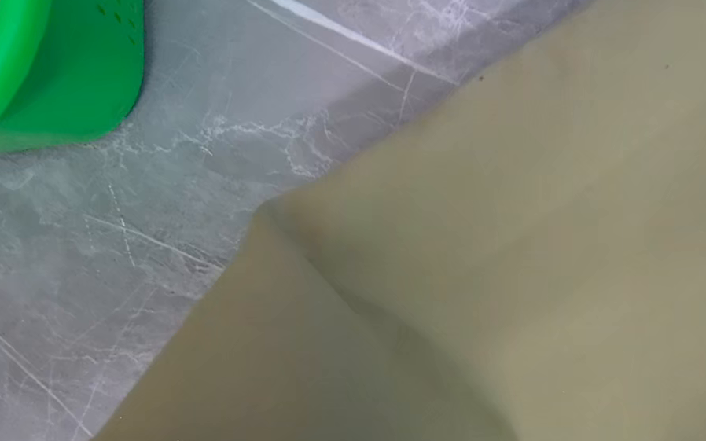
The point at column 175, row 103 has a depth from the camera of 27.2 centimetres.
In this image, the depth of the point at column 457, row 93 is roughly 22.1 centimetres.
The difference in camera distance, the point at column 444, row 12 minus the point at column 678, row 27, is 3.8 centimetres.
Along the camera's viewing axis, the point at column 579, row 102 is 20.6 centimetres out.
The camera's distance to the point at column 677, row 12 comes out to 19.9 centimetres.
The camera's distance to the point at column 589, row 178 comes out to 20.2 centimetres.
The real-world distance between the point at column 579, row 102 and the point at column 444, row 12 is approximately 6.9 centimetres.
